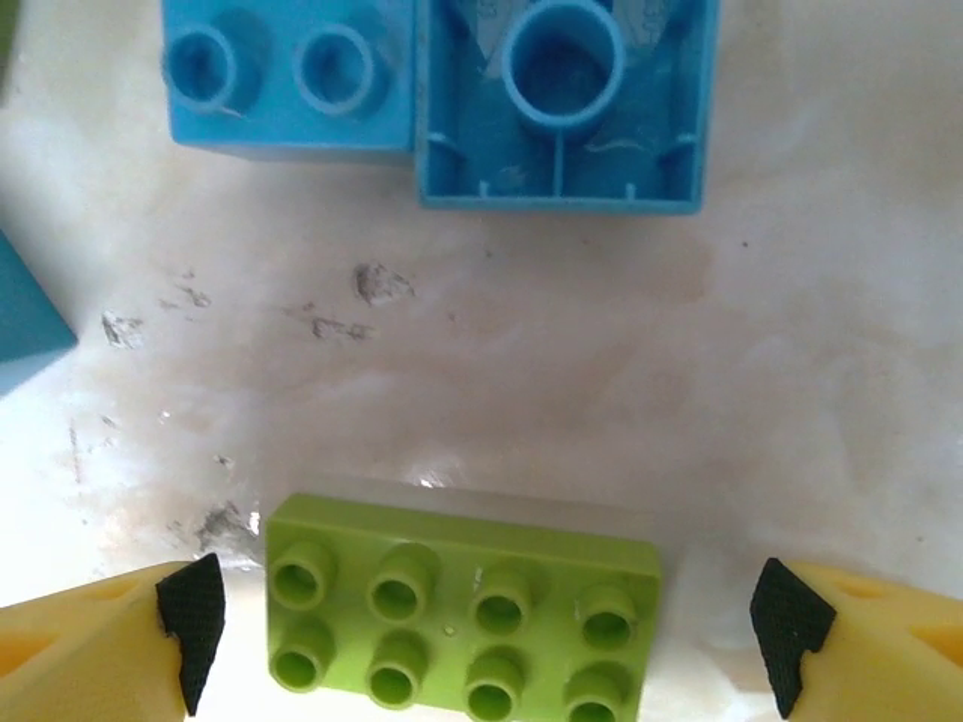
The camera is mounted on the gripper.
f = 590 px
**If this camera image were flipped horizontally once, which side of the blue brick near 273,78 would the green brick near 489,620 be on: left or right?**
left

**If the blue brick near 273,78 were moved halfway toward the green brick near 489,620, would it then be left of the green brick near 489,620 in the camera's view?**
yes

